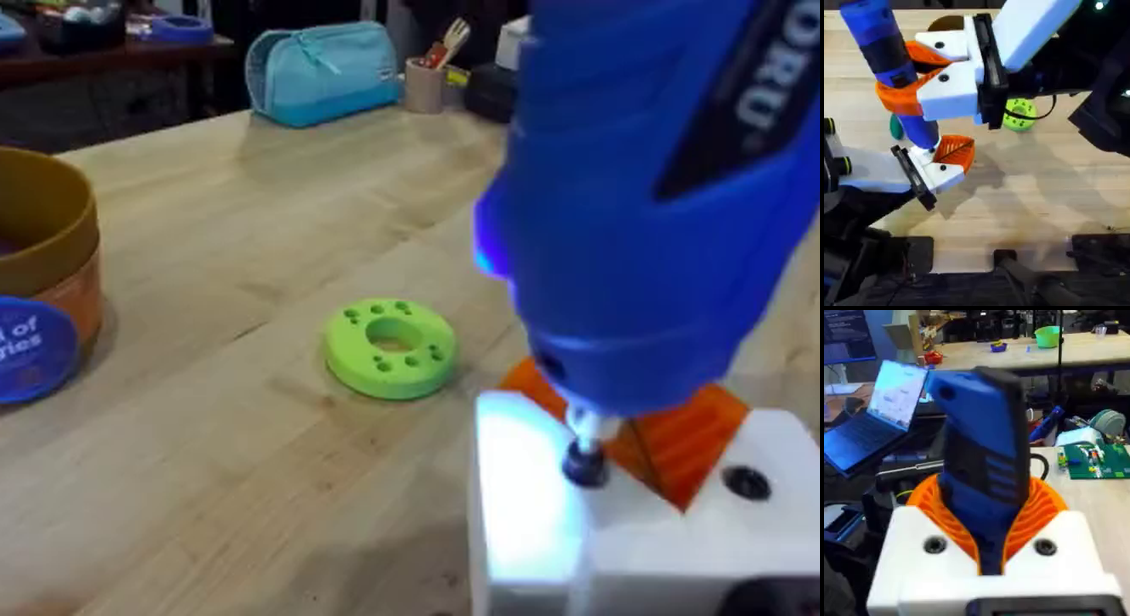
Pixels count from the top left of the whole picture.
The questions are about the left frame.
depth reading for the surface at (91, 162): 0.61 meters
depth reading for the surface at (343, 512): 0.33 meters
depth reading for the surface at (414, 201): 0.63 meters
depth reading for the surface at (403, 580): 0.30 meters
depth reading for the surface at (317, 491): 0.33 meters
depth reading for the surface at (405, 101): 0.86 meters
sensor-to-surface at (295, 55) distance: 0.72 meters
